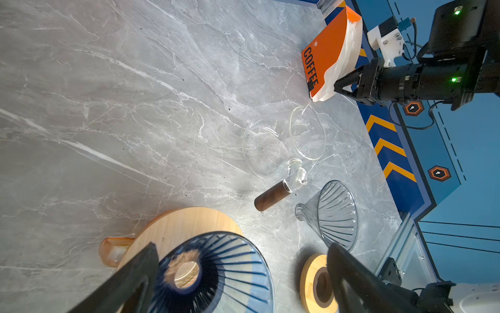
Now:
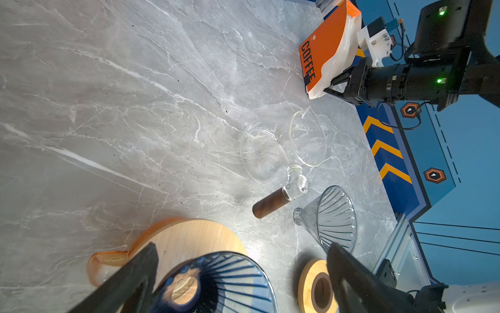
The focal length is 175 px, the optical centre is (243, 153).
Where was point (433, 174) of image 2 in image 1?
[438, 172]
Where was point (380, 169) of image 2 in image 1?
[383, 168]
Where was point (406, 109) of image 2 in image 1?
[409, 107]
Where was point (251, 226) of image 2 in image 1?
[253, 220]
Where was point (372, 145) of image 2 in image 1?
[375, 144]
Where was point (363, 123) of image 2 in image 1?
[366, 121]
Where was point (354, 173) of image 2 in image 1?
[357, 170]
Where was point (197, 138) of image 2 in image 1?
[201, 134]
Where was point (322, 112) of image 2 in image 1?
[323, 110]
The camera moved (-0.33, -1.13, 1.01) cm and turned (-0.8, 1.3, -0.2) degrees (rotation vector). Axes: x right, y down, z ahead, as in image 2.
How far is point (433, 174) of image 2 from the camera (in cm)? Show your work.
Match in image 1: (438, 172)
Lens distortion: small
Corrected for the turn = (438, 172) rotated by (0.8, -1.3, 0.2) degrees = (429, 170)
Disparity in x = 429 - 433 = -4 px, too small to triangulate
Depth ≈ 52.4 cm
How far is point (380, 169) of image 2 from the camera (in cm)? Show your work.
Match in image 1: (383, 168)
Lens distortion: small
Corrected for the turn = (383, 168) rotated by (0.8, -1.3, 0.2) degrees = (376, 166)
Disparity in x = 376 - 380 = -4 px, too small to triangulate
Depth ≈ 63.3 cm
